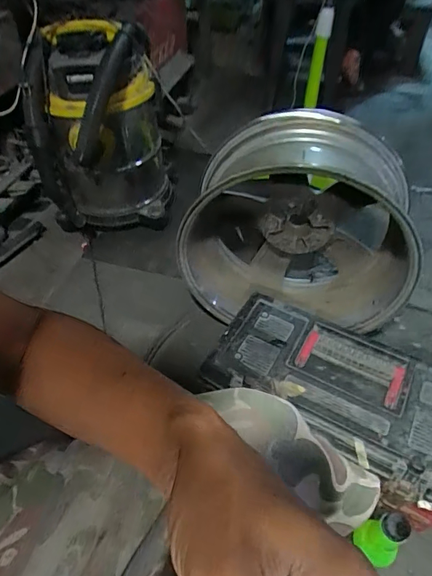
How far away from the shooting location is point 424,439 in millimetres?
557

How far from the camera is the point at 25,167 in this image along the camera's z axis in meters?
1.21

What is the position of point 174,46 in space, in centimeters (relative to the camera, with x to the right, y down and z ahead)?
(-16.1, -93.8, 160.2)

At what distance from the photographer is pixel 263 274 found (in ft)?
3.34

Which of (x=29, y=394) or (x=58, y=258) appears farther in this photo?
(x=58, y=258)

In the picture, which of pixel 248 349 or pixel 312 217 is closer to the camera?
pixel 248 349

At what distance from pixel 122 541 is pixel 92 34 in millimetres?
1029

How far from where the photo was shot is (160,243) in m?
1.16

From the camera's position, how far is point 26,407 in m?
0.34

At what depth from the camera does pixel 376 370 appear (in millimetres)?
647

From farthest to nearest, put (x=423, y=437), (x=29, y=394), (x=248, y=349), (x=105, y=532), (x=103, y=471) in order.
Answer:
(x=248, y=349), (x=423, y=437), (x=29, y=394), (x=103, y=471), (x=105, y=532)

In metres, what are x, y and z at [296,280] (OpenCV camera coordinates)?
(0.203, -0.019, 1.041)

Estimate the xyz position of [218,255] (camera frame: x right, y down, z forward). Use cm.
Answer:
(0.5, -7.6, 95.8)

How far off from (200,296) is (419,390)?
455 millimetres

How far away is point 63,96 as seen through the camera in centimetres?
94.2

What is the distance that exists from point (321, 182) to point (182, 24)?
104.4 cm

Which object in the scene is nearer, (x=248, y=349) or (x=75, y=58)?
(x=248, y=349)

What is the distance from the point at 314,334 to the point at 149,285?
0.52m

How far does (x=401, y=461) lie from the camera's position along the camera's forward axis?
0.55 meters

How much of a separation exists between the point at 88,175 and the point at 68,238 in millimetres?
300

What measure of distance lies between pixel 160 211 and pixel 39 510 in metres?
1.00

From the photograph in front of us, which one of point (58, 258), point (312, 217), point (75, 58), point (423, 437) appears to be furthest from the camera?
point (58, 258)

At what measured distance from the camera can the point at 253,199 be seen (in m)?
0.90
